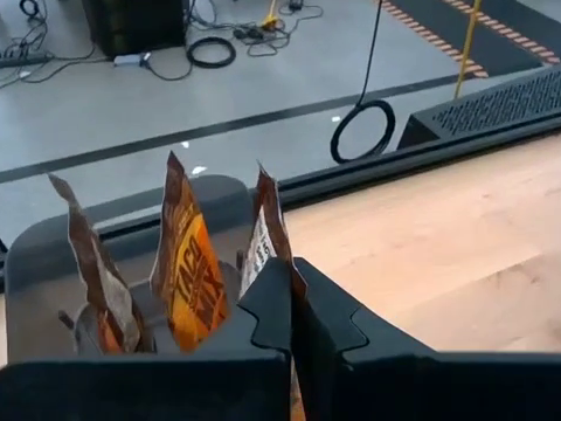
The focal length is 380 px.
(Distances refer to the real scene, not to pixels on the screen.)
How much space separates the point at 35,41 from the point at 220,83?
3.704ft

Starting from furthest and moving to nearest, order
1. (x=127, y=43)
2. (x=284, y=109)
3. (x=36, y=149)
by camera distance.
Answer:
(x=127, y=43)
(x=284, y=109)
(x=36, y=149)

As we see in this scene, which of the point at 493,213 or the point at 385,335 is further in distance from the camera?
the point at 493,213

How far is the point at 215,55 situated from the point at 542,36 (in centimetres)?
205.6

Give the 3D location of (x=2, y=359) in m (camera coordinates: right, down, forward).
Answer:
(-0.178, 0.095, 0.225)

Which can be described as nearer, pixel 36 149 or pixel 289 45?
pixel 36 149

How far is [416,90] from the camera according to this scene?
2.031 m

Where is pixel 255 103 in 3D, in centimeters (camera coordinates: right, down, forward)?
(-12.6, -51.9, 184.0)

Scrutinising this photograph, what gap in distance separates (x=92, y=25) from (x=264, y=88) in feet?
3.297

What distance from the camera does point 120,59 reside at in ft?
6.554

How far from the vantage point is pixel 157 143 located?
5.261 feet

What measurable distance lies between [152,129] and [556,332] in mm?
1642

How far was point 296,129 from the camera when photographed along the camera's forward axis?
1.734m

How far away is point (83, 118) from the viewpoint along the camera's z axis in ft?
5.483

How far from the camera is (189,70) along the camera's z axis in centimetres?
198.6

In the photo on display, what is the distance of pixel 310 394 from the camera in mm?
80

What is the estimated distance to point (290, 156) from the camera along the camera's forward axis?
161.1 cm

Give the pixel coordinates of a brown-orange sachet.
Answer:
(263, 239)
